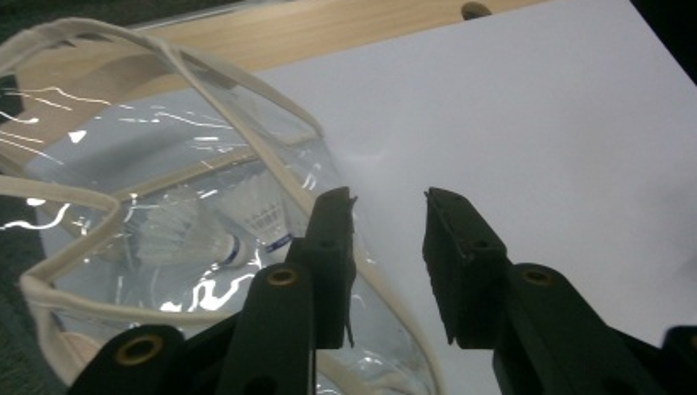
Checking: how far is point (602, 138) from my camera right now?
45.9 centimetres.

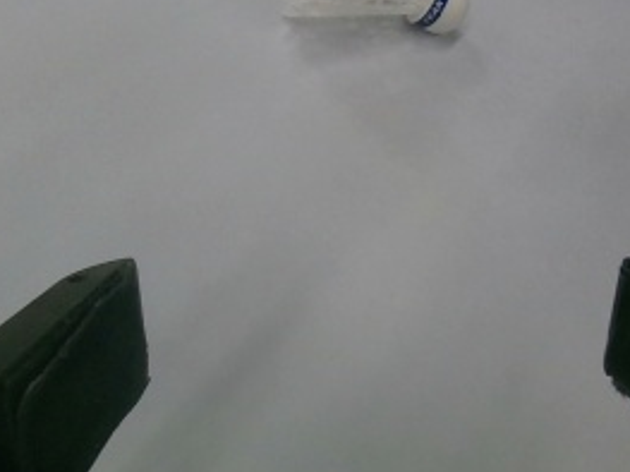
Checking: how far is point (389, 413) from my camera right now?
16.9 centimetres.

